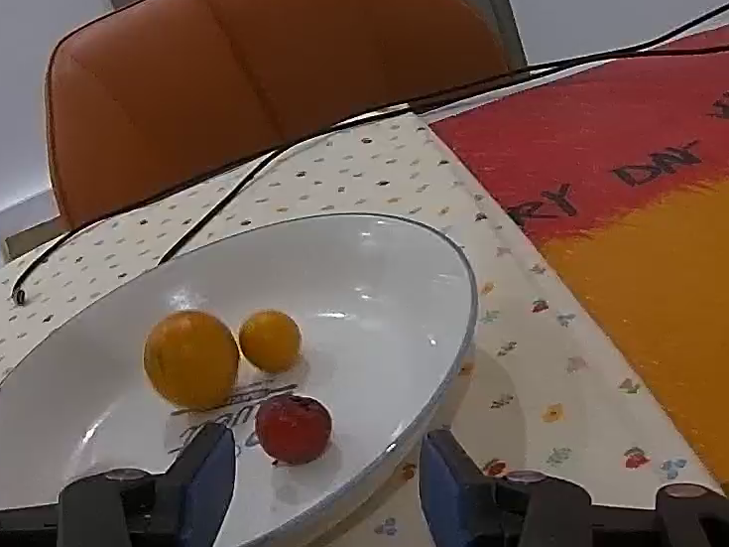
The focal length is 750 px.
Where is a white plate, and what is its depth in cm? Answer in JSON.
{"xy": [382, 297], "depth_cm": 29.3}
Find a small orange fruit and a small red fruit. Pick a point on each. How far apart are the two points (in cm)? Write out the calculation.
Small orange fruit: pixel (189, 351), depth ≈ 27.5 cm
Small red fruit: pixel (294, 427), depth ≈ 23.4 cm
Difference across the image ≈ 4.5 cm
Depth difference = 27.5 − 23.4 = 4.1 cm
Total distance = √(difference across the image² + depth difference²) = √(4.5² + 4.1²) = 6.1 cm
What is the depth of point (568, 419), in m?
0.216
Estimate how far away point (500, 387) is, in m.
0.243
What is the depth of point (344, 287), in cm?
31.1
